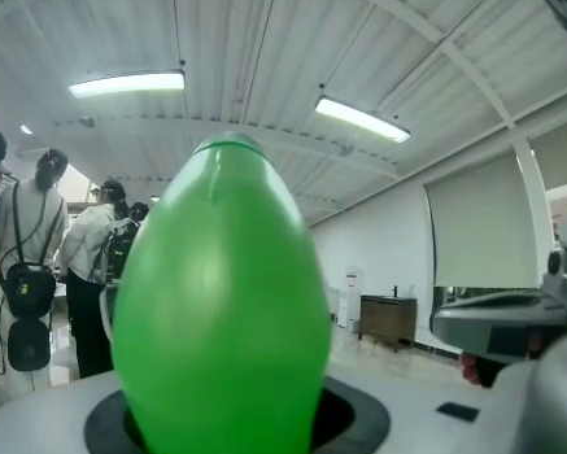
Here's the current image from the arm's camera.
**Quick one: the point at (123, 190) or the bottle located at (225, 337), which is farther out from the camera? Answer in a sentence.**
Comparing how far the bottle located at (225, 337) and the point at (123, 190) are from the camera, the farther is the point at (123, 190).

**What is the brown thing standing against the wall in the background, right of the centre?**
A wooden cabinet

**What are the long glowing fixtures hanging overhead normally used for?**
Lighting the room

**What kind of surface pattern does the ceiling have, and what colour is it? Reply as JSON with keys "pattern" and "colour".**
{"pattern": "ridged, corrugated panels", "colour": "white"}

